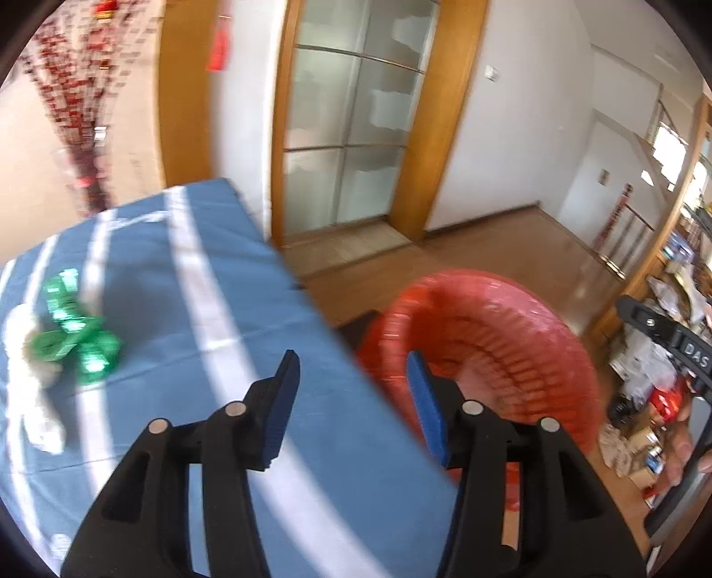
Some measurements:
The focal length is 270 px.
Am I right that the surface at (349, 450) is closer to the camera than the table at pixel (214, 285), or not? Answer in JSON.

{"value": true}

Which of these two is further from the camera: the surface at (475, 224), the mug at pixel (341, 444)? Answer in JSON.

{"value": null}

